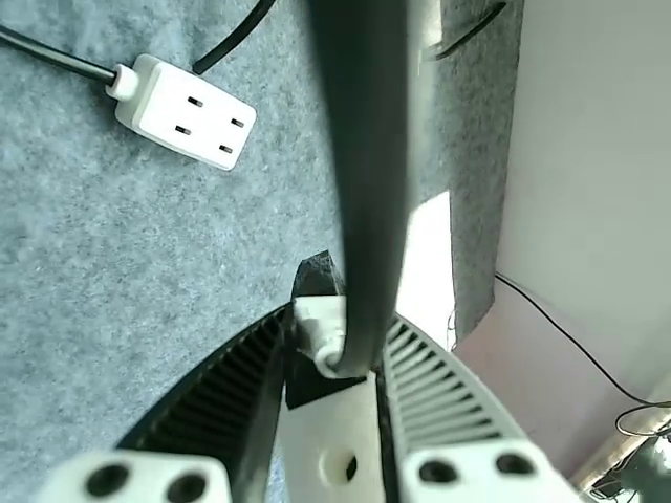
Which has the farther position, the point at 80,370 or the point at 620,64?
the point at 620,64

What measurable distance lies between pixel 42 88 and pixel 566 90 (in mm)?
407

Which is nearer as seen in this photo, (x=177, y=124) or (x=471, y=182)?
(x=177, y=124)

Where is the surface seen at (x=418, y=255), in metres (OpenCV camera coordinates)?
(0.081, 0.004, 0.466)

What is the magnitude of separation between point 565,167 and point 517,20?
150 millimetres

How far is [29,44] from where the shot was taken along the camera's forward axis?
0.15 m

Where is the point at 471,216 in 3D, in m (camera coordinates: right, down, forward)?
(0.150, -0.039, 0.527)

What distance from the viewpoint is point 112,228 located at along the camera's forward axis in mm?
207

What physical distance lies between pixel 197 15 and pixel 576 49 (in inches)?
12.91

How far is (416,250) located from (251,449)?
0.39 metres

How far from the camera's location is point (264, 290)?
12.08 inches

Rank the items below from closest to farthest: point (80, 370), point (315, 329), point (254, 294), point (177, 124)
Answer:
1. point (315, 329)
2. point (177, 124)
3. point (80, 370)
4. point (254, 294)

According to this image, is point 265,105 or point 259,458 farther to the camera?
point 265,105

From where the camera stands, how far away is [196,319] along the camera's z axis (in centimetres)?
27.1

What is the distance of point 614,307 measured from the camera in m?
0.54

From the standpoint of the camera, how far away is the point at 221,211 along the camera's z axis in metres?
0.25

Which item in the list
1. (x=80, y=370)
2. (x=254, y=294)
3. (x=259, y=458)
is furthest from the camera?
(x=254, y=294)

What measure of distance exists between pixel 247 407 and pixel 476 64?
370 mm

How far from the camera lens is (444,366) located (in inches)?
3.94

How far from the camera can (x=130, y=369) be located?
0.824 feet

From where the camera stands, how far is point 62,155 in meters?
0.18

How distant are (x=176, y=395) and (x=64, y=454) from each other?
0.20 m

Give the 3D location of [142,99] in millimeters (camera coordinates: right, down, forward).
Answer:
(-71, -55, 173)
